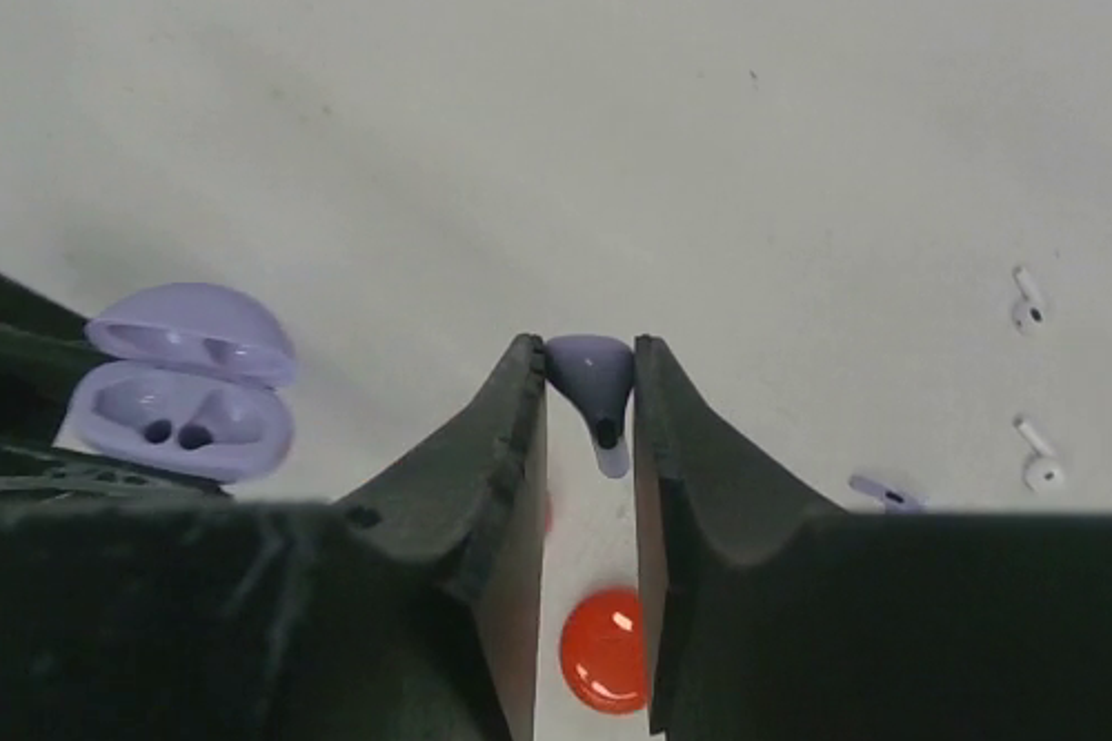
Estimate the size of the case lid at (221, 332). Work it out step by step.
Actual size ~ 4.1 cm
Edge pixels: (107, 309), (290, 346)
Apparent size = sqrt((290 - 107)**2 + (346 - 309)**2) = 187 px
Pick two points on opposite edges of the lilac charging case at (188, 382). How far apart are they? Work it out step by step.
Actual size ~ 4.3 cm
Edge pixels: (170, 468), (210, 286)
Apparent size = sqrt((210 - 170)**2 + (468 - 286)**2) = 186 px
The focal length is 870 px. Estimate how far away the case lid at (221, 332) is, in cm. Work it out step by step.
Distance from the camera = focal length * actual size / apparent size = 870 * 4.1 / 187 = 19.1 cm
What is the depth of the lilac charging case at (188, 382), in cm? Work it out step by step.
Distance from the camera = focal length * actual size / apparent size = 870 * 4.3 / 186 = 20.1 cm
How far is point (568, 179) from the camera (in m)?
0.45
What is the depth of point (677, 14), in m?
0.47
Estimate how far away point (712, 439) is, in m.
0.10
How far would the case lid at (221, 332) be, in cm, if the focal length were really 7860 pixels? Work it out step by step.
Distance from the camera = focal length * actual size / apparent size = 7860 * 4.1 / 187 = 172.3 cm
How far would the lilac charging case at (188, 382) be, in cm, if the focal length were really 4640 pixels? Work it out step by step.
Distance from the camera = focal length * actual size / apparent size = 4640 * 4.3 / 186 = 107.3 cm
